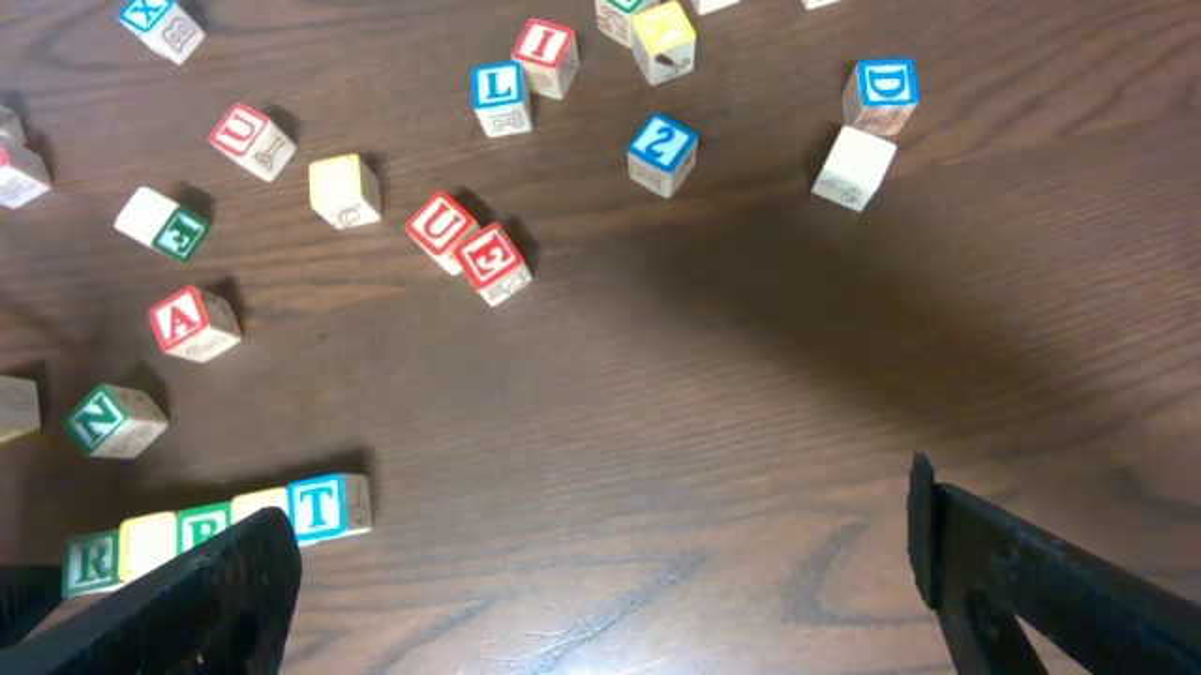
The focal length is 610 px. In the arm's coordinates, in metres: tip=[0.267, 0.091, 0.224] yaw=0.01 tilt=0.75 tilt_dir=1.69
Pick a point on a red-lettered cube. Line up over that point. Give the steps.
Red-lettered cube: pixel (194, 321)
Spot straight below the gripper: (642, 540)
Error right in the image ≈ -0.245 m
Error up in the image ≈ 0.113 m
Image right, in the arm's axes = (cos(yaw), sin(yaw)) = (cos(0.01), sin(0.01)) = (1.000, 0.010)
Image up, in the arm's axes = (-sin(yaw), cos(yaw)) = (-0.010, 1.000)
Move = error right × image right + error up × image up = -0.245 × (1.000, 0.010) + 0.113 × (-0.010, 1.000) = (-0.246, 0.111) m
New position = tip + move = (0.267, 0.091) + (-0.246, 0.111) = (0.021, 0.202) m
Length of the move = √((-0.246)² + 0.111²) = 0.270 m
Lined up already (within 0.02 m)? 0.270 ≥ 0.02, so no
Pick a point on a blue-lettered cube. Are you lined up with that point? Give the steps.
Blue-lettered cube: pixel (327, 497)
Spot straight below the gripper: (642, 540)
Error right in the image ≈ -0.156 m
Error up in the image ≈ 0.020 m
Image right, in the arm's axes = (cos(yaw), sin(yaw)) = (cos(0.01), sin(0.01)) = (1.000, 0.010)
Image up, in the arm's axes = (-sin(yaw), cos(yaw)) = (-0.010, 1.000)
Move = error right × image right + error up × image up = -0.156 × (1.000, 0.010) + 0.020 × (-0.010, 1.000) = (-0.156, 0.018) m
New position = tip + move = (0.267, 0.091) + (-0.156, 0.018) = (0.111, 0.109) m
Length of the move = √((-0.156)² + 0.018²) = 0.157 m
Lined up (within 0.02 m)? 0.157 ≥ 0.02, so no
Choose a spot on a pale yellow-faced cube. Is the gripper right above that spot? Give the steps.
Pale yellow-faced cube: pixel (344, 186)
Spot straight below the gripper: (642, 540)
Error right in the image ≈ -0.166 m
Error up in the image ≈ 0.193 m
Image right, in the arm's axes = (cos(yaw), sin(yaw)) = (cos(0.01), sin(0.01)) = (1.000, 0.010)
Image up, in the arm's axes = (-sin(yaw), cos(yaw)) = (-0.010, 1.000)
Move = error right × image right + error up × image up = -0.166 × (1.000, 0.010) + 0.193 × (-0.010, 1.000) = (-0.168, 0.191) m
New position = tip + move = (0.267, 0.091) + (-0.168, 0.191) = (0.099, 0.282) m
Length of the move = √((-0.168)² + 0.191²) = 0.254 m
Lined up (within 0.02 m)? 0.254 ≥ 0.02, so no
